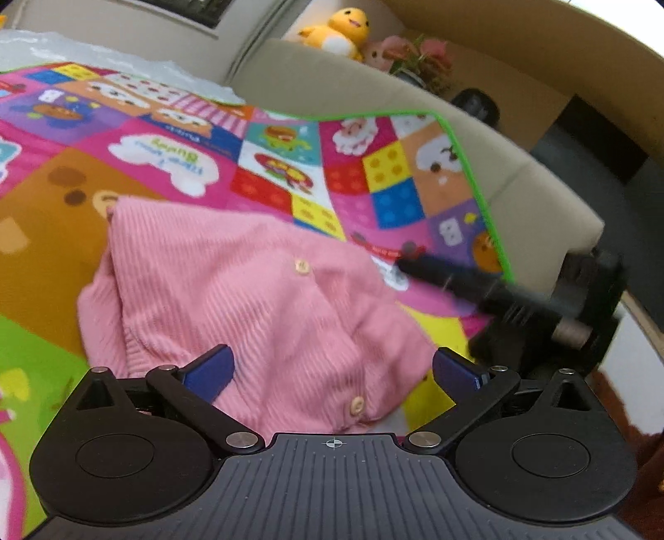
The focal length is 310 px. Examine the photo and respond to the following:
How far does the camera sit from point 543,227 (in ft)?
1.422

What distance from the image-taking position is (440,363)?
0.416ft

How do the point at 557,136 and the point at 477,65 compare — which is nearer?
the point at 557,136

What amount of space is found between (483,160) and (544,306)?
0.436 m

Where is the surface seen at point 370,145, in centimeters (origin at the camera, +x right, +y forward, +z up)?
(8.5, 65.0, 29.0)

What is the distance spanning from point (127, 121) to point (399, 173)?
50.4 centimetres

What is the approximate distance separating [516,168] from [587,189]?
491mm

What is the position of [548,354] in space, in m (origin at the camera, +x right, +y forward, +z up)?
(0.154, 0.178, -0.056)

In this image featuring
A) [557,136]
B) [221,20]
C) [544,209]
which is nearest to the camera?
[544,209]

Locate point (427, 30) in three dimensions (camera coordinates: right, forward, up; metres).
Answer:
(0.493, 1.190, 1.270)

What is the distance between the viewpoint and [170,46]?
1.392m

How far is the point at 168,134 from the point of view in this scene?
1.261 feet

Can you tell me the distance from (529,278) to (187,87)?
0.987 meters

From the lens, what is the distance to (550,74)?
773 millimetres

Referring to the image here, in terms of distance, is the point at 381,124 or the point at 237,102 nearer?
the point at 381,124

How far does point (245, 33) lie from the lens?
1.562 m

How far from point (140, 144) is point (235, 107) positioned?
0.578 meters

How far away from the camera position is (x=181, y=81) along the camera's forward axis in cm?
75.0

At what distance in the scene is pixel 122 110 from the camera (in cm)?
35.1

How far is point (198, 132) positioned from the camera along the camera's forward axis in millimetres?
466

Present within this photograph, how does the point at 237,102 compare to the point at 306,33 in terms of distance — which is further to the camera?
the point at 306,33

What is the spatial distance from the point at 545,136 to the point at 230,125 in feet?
3.047

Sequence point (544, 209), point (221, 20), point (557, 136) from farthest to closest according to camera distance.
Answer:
point (221, 20)
point (557, 136)
point (544, 209)
